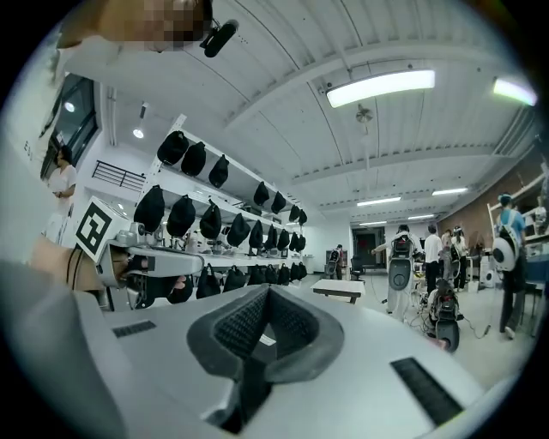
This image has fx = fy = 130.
- the spot at 190,261 depth (from camera): 0.16 m
- the spot at 171,117 z-depth: 1.37 m
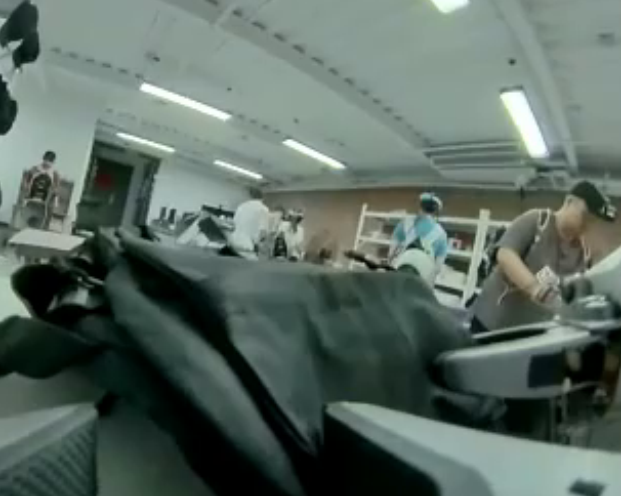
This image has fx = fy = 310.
- the spot at 226,66 depth (from camera): 3.23 m
- the spot at 306,66 z-depth: 2.94 m
